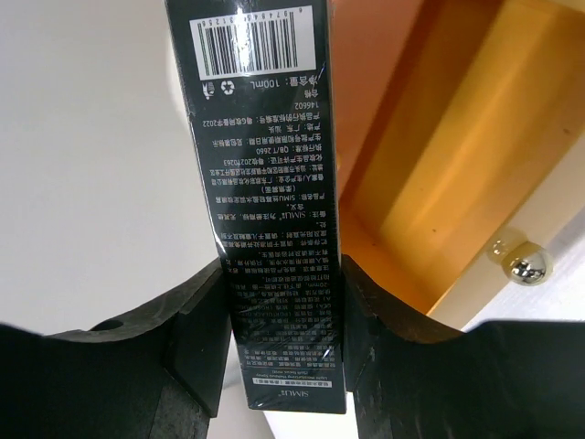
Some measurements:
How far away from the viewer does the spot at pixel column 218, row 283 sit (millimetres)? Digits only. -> 114
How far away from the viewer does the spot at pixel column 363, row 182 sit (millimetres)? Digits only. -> 344
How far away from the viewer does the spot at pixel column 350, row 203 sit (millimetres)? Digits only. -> 363
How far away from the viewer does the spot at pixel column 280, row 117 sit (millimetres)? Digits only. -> 97
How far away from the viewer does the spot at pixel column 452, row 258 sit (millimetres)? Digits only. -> 278
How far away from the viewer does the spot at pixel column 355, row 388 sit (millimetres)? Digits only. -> 99
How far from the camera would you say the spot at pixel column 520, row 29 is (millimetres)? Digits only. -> 215
